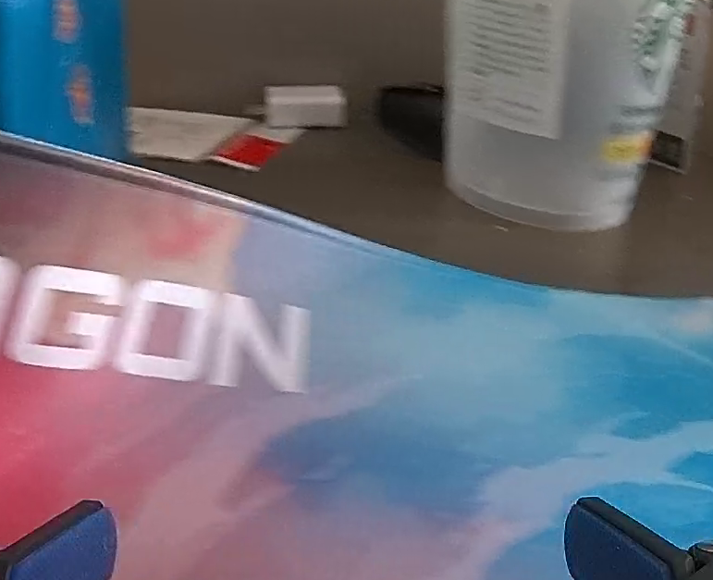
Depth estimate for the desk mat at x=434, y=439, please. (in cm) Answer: 21.1 centimetres.
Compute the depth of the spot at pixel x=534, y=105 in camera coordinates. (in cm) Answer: 32.8 centimetres.
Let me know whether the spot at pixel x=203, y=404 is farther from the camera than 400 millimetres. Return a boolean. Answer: False
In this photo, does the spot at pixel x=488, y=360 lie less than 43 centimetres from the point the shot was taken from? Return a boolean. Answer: True
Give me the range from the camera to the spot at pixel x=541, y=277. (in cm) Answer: 31.6 centimetres.
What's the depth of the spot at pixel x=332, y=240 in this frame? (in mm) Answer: 238 millimetres.
